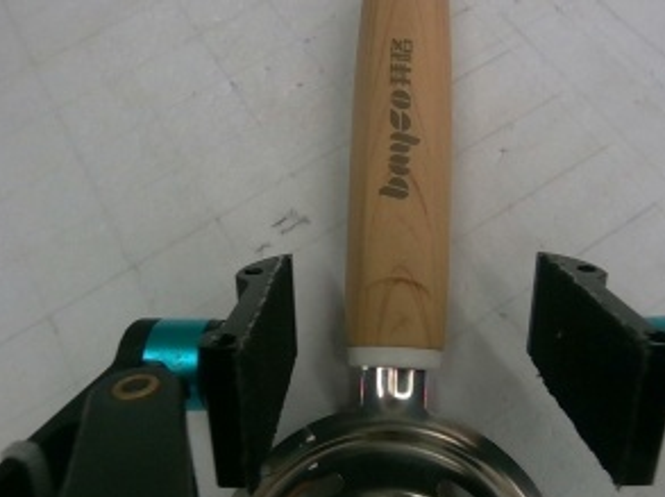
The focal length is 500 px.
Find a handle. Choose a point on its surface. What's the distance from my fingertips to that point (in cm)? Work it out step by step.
Where the fingertips would meet: pixel (401, 300), depth ≈ 11.2 cm
Handle: pixel (398, 257), depth ≈ 10.3 cm
Ahead = object depth - fingertip depth = 10.3 - 11.2 = -0.9 cm
Right of the fingertips ≈ -0.1 cm
Down from the fingertips ≈ -0.9 cm
Total distance = √(ahead² + right² + down²) = √((-0.9)² + (-0.1)² + (-0.9)²) = 1.3 cm
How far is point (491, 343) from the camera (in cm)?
11.5
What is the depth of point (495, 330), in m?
0.116
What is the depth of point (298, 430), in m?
0.112
